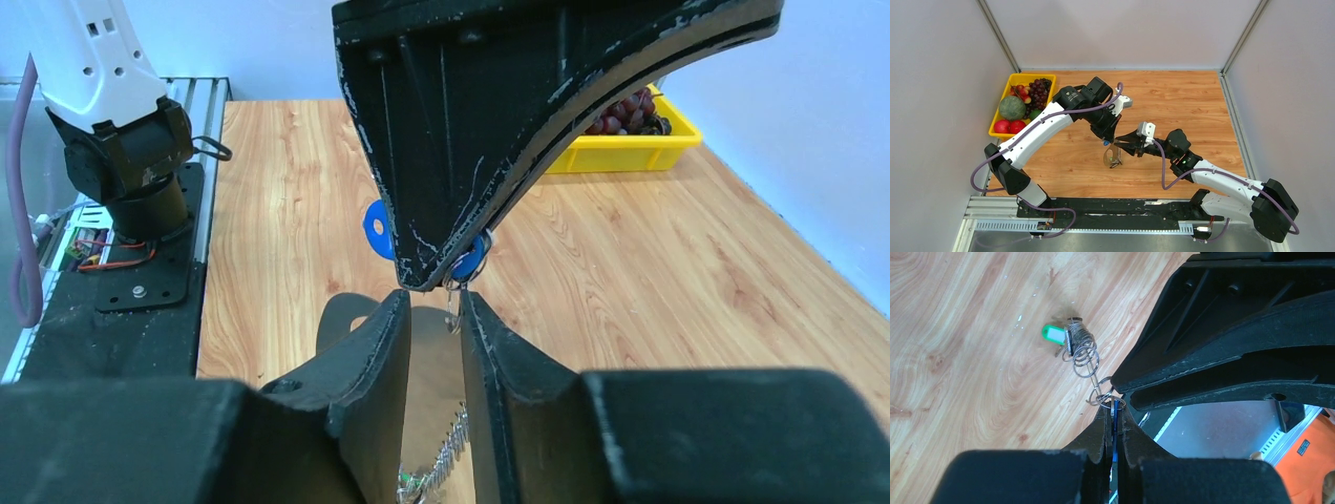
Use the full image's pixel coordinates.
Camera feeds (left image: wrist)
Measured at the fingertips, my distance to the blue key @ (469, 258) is 0.9 inches.
